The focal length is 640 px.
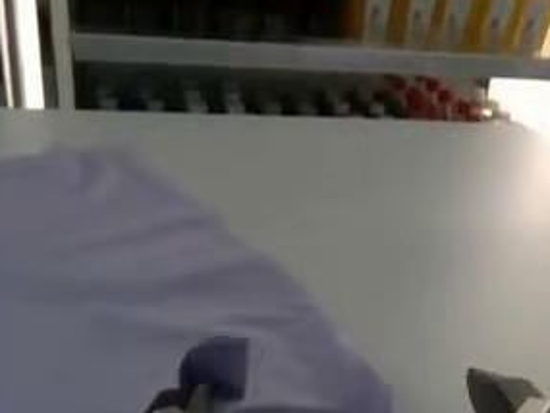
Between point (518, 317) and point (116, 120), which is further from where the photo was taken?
point (116, 120)

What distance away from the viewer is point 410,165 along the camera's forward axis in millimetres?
474

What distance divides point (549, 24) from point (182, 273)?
1024 millimetres

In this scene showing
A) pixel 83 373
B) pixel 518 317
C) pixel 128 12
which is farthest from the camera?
pixel 128 12

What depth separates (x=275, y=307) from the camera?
0.30 meters

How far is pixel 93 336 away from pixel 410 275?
16.5 cm

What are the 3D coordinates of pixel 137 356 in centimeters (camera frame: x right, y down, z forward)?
(-5.6, 6.2, 26.6)

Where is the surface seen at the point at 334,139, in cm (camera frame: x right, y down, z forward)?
(4.8, -5.2, 50.7)

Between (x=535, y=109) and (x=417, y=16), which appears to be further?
(x=535, y=109)

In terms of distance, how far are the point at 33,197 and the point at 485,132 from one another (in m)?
0.38

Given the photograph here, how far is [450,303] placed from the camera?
0.32 meters

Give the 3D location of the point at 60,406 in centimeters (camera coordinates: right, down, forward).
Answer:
(-7.9, 7.4, 23.8)

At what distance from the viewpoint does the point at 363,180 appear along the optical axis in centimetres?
44.5

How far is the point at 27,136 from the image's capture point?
45.3cm

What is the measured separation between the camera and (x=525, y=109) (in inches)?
72.46

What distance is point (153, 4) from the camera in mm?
1002

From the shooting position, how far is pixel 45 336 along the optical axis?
0.895ft

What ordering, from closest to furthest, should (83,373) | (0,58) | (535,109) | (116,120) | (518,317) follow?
(83,373) → (518,317) → (116,120) → (0,58) → (535,109)

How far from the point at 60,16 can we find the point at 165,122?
520 millimetres

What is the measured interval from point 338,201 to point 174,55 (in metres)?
0.67

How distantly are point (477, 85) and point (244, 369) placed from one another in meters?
1.34

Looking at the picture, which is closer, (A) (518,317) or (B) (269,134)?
(A) (518,317)

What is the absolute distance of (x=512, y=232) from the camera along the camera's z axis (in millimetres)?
395
